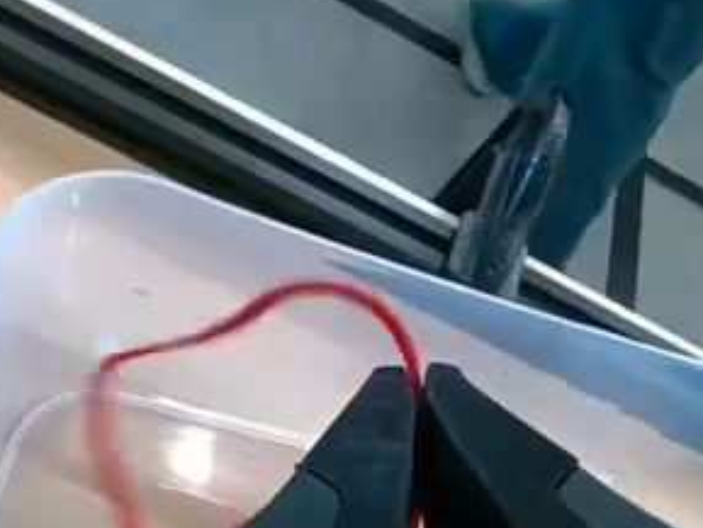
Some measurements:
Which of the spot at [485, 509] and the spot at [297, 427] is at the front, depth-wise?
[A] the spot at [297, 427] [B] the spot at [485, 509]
[B] the spot at [485, 509]
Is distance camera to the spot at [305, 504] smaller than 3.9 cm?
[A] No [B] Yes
[A] No
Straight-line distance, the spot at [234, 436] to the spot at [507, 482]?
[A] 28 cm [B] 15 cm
[B] 15 cm
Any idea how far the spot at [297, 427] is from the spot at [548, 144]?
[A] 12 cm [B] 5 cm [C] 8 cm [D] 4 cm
[A] 12 cm
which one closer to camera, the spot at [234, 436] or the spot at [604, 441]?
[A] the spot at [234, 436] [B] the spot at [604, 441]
[A] the spot at [234, 436]
